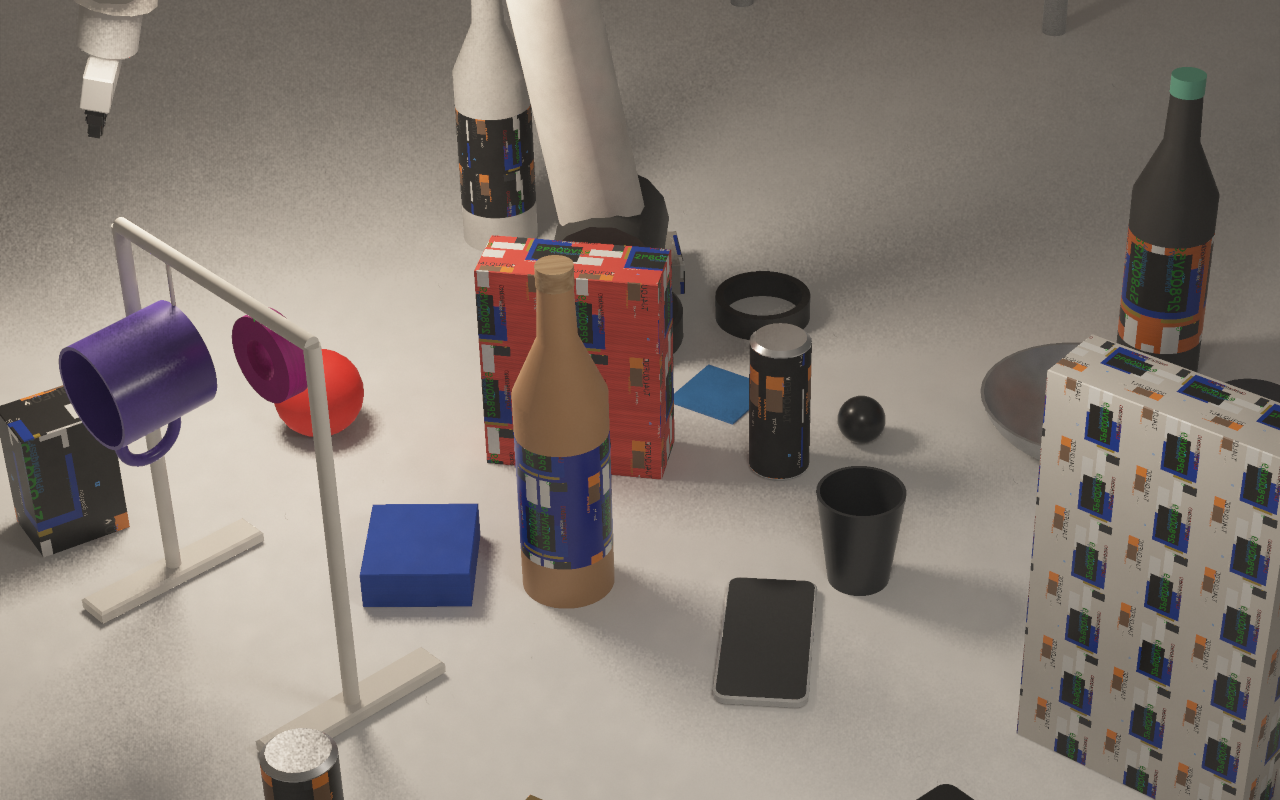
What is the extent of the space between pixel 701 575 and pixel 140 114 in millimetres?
1068

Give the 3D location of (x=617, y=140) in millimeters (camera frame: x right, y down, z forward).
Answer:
(-20, -233, 2167)

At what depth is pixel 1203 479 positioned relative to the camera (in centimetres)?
159.9

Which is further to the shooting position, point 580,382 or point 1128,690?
point 580,382

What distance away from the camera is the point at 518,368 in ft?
6.809

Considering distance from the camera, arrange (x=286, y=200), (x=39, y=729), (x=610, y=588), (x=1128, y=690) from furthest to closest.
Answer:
(x=286, y=200)
(x=610, y=588)
(x=39, y=729)
(x=1128, y=690)

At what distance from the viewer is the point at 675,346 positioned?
7.466 ft

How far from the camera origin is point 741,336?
7.554ft

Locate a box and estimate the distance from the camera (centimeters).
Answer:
(420, 555), 197.1 centimeters

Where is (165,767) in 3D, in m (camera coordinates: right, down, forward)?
(-0.357, 0.276, 1.813)

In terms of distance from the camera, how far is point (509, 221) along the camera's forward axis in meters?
2.433

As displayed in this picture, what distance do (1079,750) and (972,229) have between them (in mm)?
809

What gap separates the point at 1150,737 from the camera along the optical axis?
1.735 m

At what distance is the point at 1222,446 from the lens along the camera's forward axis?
157.7 cm

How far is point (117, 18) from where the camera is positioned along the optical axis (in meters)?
2.141

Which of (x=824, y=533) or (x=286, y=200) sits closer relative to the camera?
(x=824, y=533)

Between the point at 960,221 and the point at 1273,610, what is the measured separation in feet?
3.072

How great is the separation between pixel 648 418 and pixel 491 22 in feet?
1.591
